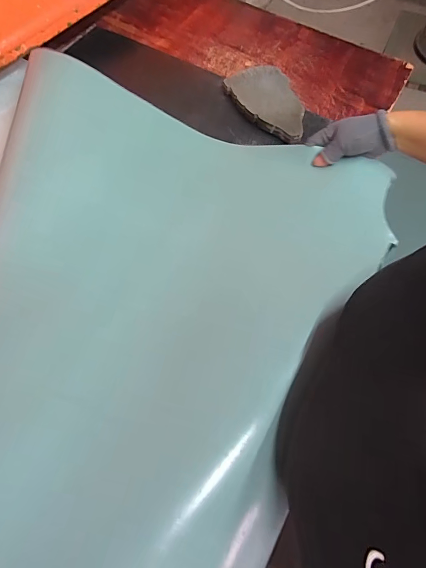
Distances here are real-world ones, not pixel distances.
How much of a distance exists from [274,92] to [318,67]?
0.500 ft

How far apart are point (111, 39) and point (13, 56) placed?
228 mm

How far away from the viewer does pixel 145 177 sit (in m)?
0.50

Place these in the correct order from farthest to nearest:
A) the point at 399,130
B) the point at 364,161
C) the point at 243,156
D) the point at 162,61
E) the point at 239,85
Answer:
the point at 162,61 → the point at 239,85 → the point at 243,156 → the point at 364,161 → the point at 399,130

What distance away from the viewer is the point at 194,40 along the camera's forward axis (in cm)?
70.7

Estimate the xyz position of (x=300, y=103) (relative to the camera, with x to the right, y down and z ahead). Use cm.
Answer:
(16.9, -34.3, 61.3)

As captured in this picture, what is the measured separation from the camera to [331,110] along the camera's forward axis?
2.053 feet

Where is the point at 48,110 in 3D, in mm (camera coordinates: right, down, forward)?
(-239, -257, 503)

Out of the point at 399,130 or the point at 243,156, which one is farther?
the point at 243,156

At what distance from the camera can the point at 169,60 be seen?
67.6 cm

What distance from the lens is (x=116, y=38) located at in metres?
0.71

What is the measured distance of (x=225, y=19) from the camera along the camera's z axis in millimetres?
725

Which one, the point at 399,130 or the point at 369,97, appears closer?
the point at 399,130

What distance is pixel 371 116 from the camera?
1.402 ft

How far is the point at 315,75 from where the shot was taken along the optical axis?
2.164 feet

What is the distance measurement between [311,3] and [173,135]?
7.327 ft

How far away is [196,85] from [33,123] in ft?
1.12

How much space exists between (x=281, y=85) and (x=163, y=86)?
246 mm

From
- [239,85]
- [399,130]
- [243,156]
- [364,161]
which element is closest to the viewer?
[399,130]

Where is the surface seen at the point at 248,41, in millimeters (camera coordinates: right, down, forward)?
(81, -533, 695)

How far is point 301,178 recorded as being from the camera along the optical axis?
1.603 feet

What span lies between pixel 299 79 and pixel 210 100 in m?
0.19
